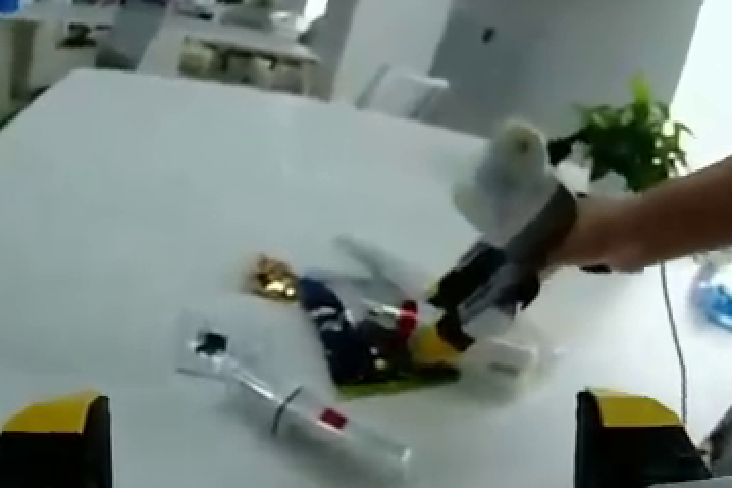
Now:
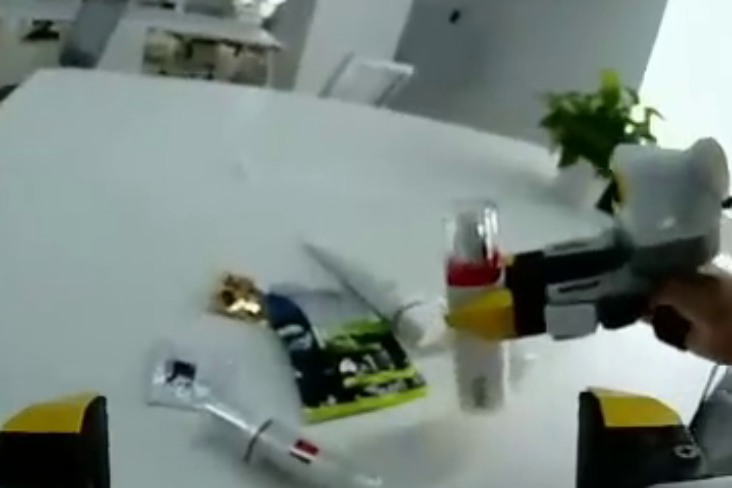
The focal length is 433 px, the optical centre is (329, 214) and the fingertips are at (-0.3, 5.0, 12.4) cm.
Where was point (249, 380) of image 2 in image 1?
[280, 355]
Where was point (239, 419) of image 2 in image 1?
[267, 390]
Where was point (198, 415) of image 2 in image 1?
[227, 384]
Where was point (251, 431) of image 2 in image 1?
[279, 402]
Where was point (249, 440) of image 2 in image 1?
[276, 410]
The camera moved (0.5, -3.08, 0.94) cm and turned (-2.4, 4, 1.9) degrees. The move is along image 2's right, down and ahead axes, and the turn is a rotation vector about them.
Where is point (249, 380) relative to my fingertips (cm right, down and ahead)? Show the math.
In image 1: (280, 355)
Lens distortion: too large to triangulate
Depth ≈ 30.8 cm
Right of the camera ≈ -6.1 cm
Down from the camera ≈ 12.6 cm
From the fingertips = (right, down, depth) − fingertips = (-6.1, 12.6, 30.8) − (-0.3, 5.0, 12.4) = (-5.8, 7.6, 18.4) cm
Between the fingers? no
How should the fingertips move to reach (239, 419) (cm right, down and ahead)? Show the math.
In image 1: (267, 390)
Lens distortion: too large to triangulate
Depth ≈ 25.1 cm
Right of the camera ≈ -5.8 cm
Down from the camera ≈ 13.1 cm
From the fingertips = (right, down, depth) − fingertips = (-5.8, 13.1, 25.1) − (-0.3, 5.0, 12.4) = (-5.5, 8.1, 12.7) cm
Between the fingers? no
